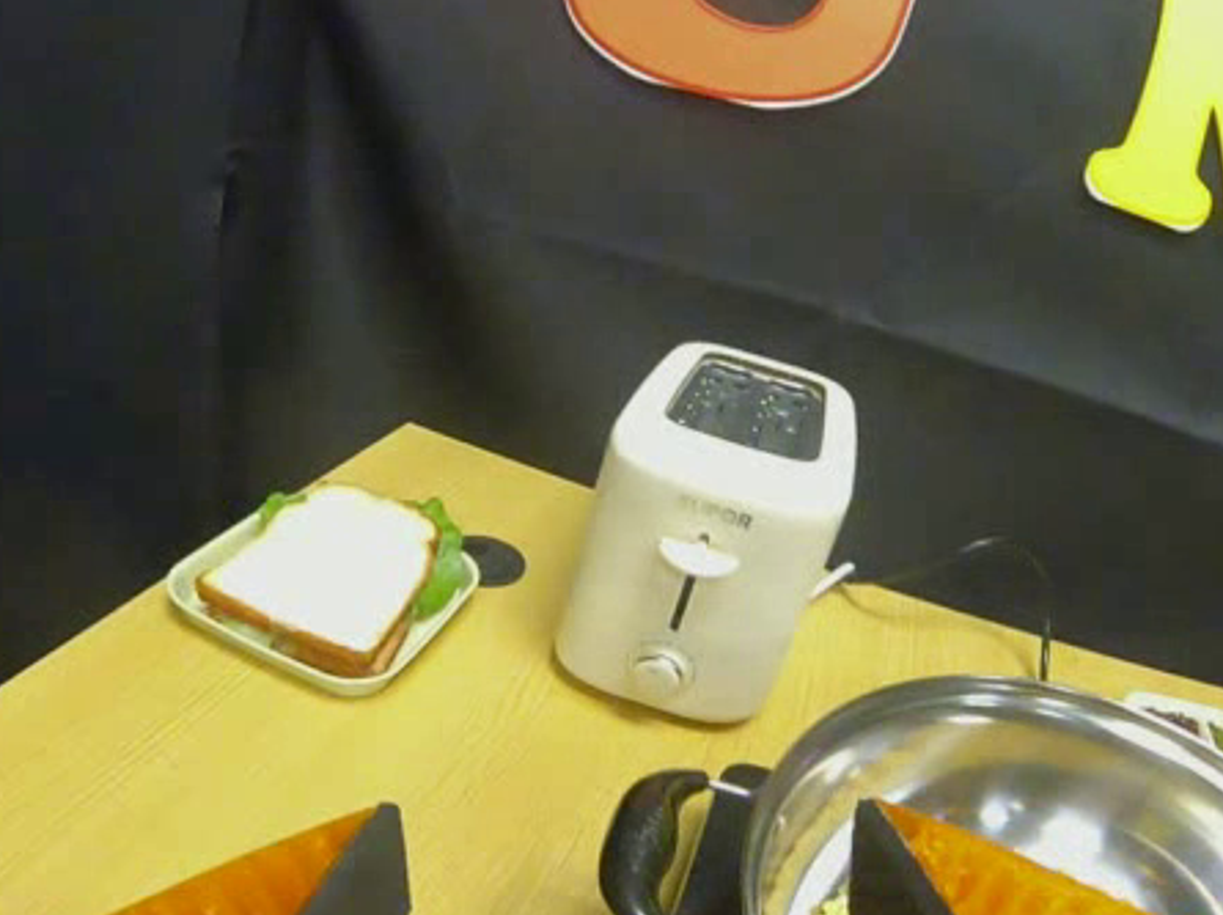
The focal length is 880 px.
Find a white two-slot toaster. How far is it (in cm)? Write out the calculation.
Pixel: (710, 531)
Edge pixels: (594, 499), (828, 570)
Apparent size = √((828 - 594)² + (570 - 499)²) = 245 px
True size ≈ 11.5 cm
Distance from the camera = focal length × true size / apparent size = 880 × 11.5 / 245 = 41.3 cm
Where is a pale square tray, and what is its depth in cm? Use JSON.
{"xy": [339, 674], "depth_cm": 39.0}
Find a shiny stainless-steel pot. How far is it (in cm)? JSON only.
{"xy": [1103, 792], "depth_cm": 30.7}
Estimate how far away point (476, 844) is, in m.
0.33
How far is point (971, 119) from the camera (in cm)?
61.7
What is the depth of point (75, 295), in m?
0.57
